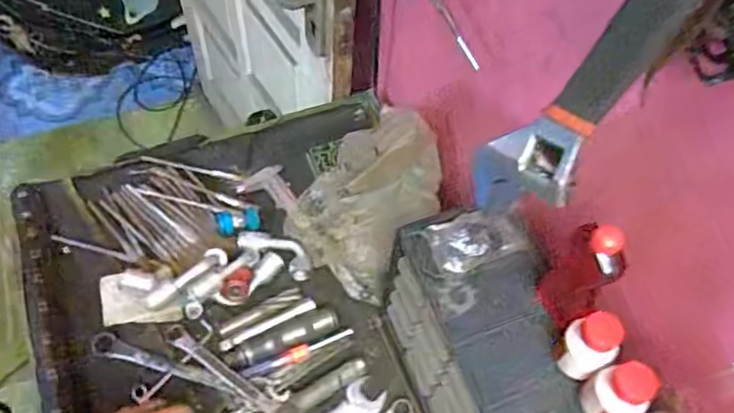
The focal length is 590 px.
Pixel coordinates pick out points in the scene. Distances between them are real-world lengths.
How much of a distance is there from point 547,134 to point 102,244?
618mm

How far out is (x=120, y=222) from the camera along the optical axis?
0.76 meters

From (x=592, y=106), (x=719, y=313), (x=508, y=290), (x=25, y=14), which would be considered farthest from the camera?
(x=25, y=14)

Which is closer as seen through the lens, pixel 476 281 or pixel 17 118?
pixel 476 281

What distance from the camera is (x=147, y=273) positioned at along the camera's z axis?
72.6 cm

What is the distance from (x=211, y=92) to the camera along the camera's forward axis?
153.8cm

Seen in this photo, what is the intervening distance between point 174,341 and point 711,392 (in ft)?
1.77

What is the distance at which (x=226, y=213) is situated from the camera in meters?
0.77

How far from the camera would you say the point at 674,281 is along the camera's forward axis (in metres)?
0.45

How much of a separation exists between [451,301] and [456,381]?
3.23 inches

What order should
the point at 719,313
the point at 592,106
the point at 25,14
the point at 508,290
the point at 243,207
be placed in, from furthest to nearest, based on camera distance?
1. the point at 25,14
2. the point at 243,207
3. the point at 508,290
4. the point at 719,313
5. the point at 592,106

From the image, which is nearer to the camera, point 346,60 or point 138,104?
point 346,60

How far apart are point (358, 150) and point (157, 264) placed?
29.1 centimetres

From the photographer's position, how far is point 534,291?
0.52 metres

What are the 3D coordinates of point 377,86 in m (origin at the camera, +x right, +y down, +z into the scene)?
(0.015, -0.178, 0.875)

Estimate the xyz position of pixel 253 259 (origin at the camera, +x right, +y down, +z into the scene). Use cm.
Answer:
(-14.4, 6.7, 75.0)

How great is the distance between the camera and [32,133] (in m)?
1.76

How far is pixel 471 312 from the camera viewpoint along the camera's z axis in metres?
0.52

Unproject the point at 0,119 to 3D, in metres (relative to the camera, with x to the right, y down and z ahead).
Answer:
(-1.090, -0.257, 1.756)

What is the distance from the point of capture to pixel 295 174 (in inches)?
32.54

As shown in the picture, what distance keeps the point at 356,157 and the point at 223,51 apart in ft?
2.66

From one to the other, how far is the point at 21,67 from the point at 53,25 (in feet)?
0.60

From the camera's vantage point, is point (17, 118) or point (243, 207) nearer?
point (243, 207)
